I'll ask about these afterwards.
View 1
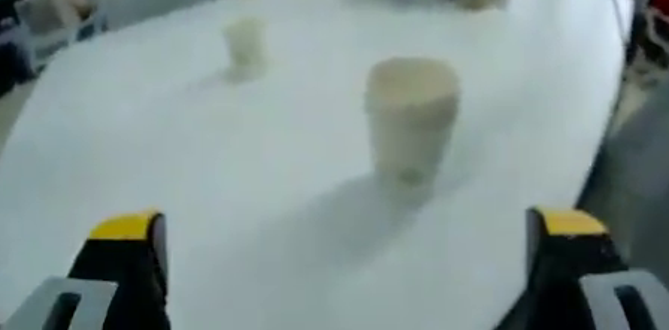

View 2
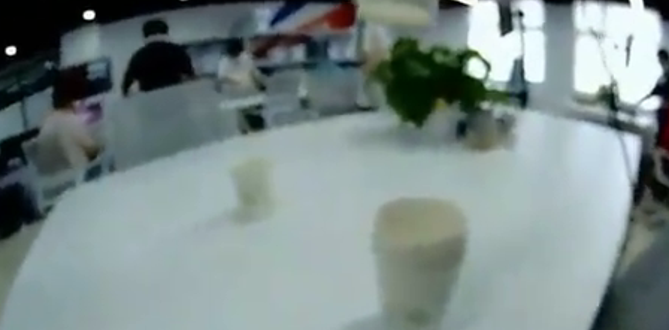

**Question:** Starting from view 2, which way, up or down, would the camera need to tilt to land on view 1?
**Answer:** down

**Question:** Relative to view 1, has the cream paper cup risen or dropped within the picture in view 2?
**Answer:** dropped

